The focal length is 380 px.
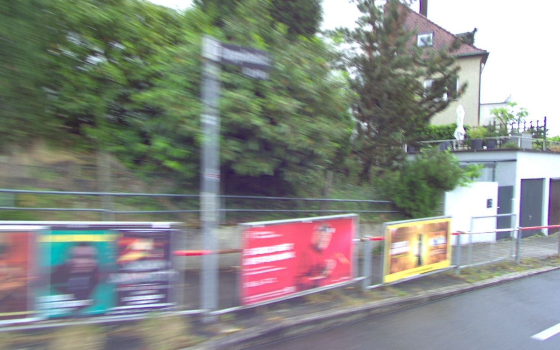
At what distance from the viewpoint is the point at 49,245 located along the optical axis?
3231 mm

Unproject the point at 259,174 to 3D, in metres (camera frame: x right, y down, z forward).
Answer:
(-0.37, 0.00, 6.94)

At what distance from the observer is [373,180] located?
34.2 ft

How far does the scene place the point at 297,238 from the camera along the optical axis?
462 centimetres

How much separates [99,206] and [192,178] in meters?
1.49

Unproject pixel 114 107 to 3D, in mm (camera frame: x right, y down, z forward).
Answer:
(-3344, -1312, 7561)

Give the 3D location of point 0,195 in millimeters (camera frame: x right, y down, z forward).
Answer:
(-3786, 264, 4897)

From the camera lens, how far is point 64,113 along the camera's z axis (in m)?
6.45

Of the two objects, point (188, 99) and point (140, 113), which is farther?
point (140, 113)

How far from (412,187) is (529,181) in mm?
7395

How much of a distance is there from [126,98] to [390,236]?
18.1ft

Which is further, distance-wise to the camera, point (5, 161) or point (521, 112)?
point (521, 112)

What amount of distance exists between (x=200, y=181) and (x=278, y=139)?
68.1 inches

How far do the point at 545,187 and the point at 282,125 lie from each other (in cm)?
1385

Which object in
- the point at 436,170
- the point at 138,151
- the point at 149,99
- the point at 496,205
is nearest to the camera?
the point at 149,99

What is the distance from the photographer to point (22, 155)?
228 inches

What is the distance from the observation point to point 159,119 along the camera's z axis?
640 centimetres

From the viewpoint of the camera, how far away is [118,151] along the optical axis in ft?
22.1

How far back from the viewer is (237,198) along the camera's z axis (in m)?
6.88

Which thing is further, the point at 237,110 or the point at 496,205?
the point at 496,205

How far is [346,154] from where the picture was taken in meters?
9.51

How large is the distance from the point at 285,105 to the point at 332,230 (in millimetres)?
1827

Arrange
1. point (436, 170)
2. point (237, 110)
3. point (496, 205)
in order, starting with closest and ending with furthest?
point (237, 110) → point (436, 170) → point (496, 205)
